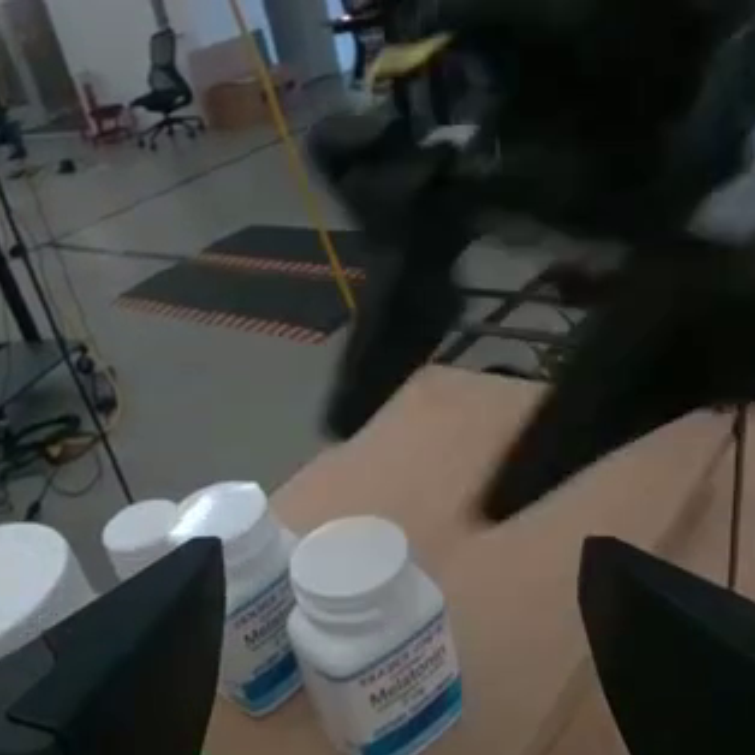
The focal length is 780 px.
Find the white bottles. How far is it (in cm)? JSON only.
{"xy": [376, 638], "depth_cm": 24.7}
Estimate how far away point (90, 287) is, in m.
4.115
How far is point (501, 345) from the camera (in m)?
2.635
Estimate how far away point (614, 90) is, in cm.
17.9
